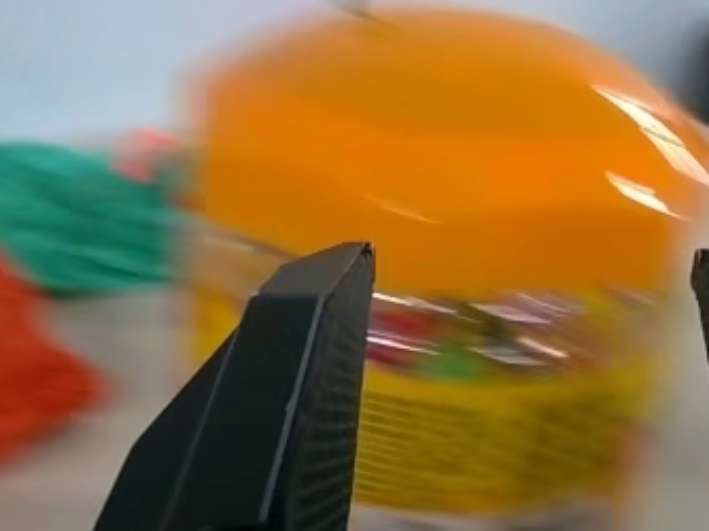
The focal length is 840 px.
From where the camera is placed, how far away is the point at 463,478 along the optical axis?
163 millimetres

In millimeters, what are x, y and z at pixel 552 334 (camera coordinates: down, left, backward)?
(13, -37, -154)

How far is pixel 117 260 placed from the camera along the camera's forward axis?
502 mm

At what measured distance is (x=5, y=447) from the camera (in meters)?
0.36

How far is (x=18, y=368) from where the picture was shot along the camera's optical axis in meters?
0.35

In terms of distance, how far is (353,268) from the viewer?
9.1cm

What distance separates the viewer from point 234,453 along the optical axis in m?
0.06

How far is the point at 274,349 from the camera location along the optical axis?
0.07m

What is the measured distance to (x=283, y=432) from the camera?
0.07 meters

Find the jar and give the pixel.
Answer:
[438, 351]
